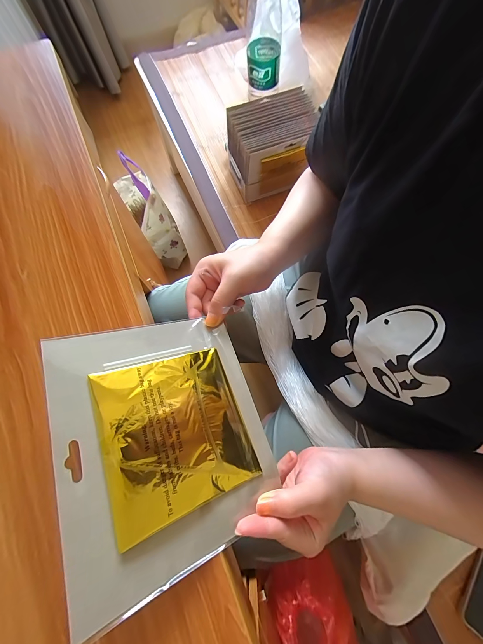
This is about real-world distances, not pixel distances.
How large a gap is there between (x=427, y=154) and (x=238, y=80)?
851 mm

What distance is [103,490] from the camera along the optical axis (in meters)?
0.196

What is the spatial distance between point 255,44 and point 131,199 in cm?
61.8

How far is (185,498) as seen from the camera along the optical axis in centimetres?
21.0

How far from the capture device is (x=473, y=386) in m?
0.203

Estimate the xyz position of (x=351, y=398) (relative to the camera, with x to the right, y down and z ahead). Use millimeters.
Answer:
(152, 104, 367)

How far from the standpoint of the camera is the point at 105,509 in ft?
0.626

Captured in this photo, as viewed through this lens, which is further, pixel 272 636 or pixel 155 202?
pixel 155 202

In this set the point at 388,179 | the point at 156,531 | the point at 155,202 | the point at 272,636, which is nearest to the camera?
the point at 156,531

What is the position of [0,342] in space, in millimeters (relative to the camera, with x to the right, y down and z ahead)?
(-231, 18, 261)

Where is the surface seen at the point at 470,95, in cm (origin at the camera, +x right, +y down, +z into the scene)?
(13.9, -13.8, 15.3)

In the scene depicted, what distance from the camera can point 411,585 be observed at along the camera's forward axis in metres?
0.426

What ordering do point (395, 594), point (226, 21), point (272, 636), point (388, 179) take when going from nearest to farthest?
1. point (388, 179)
2. point (272, 636)
3. point (395, 594)
4. point (226, 21)

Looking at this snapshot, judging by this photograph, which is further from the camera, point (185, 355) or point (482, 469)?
point (482, 469)

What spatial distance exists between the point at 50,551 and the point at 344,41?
4.617 feet

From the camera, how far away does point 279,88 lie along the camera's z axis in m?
0.747

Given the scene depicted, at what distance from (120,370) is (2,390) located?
116 millimetres

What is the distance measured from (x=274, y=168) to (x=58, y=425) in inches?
25.48

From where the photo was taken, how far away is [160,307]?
0.501 metres

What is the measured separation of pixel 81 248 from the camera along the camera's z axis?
0.289 metres

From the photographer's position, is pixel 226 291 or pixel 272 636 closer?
pixel 226 291

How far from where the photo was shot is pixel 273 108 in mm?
578

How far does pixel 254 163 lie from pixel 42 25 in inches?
54.91
